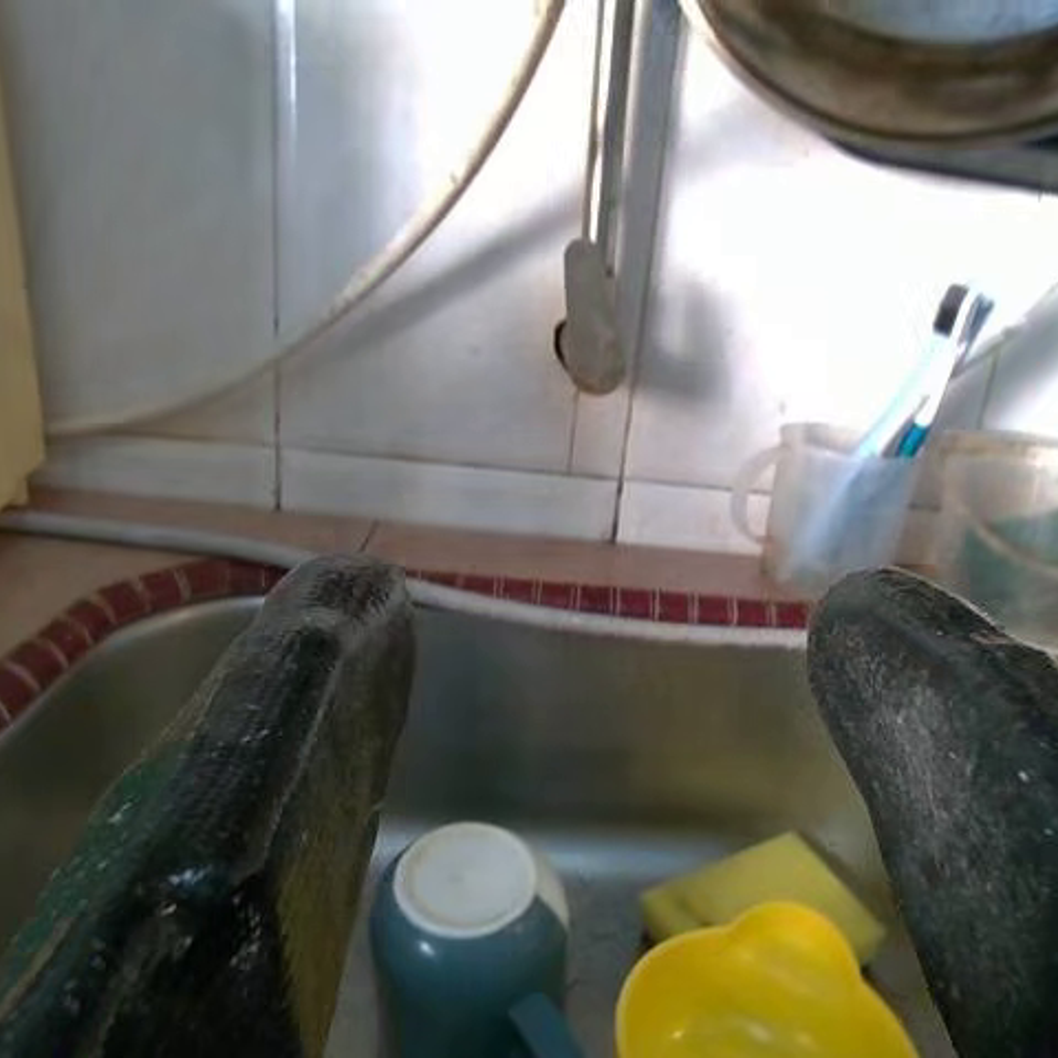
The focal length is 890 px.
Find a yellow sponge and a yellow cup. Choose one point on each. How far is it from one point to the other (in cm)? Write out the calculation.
Yellow sponge: at (759, 884), depth ≈ 43.6 cm
Yellow cup: at (768, 1006), depth ≈ 35.5 cm
Offset in the image plane ≈ 2.2 cm
Depth offset = 43.6 - 35.5 = 8.1 cm
Distance = sqrt(offset in the image plane^2 + depth offset^2) = sqrt(2.2^2 + 8.1^2) = 8.4 cm
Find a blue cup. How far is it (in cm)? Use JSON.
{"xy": [466, 915], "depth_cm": 32.5}
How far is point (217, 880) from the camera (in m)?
0.056
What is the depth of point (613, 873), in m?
0.461
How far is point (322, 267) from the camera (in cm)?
46.0
